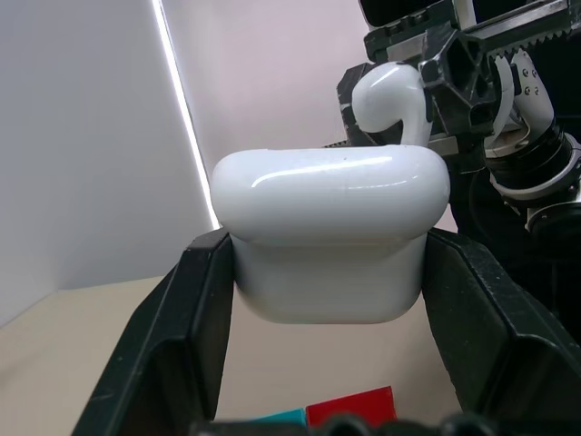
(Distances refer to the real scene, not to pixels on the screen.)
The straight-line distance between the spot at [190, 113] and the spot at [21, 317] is sixty-two centimetres.
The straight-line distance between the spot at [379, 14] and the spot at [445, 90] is six centimetres.
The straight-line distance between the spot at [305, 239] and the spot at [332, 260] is one centimetre.
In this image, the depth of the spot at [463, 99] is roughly ten centimetres.
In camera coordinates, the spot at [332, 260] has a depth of nine centimetres.
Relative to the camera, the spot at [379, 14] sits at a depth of fourteen centimetres.
